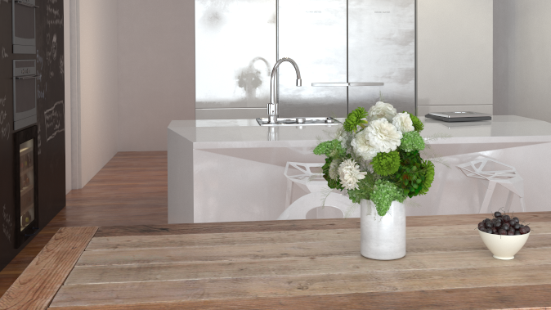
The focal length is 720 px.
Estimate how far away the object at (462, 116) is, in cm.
459.0
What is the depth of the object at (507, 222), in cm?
206.3
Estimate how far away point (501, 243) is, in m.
2.025
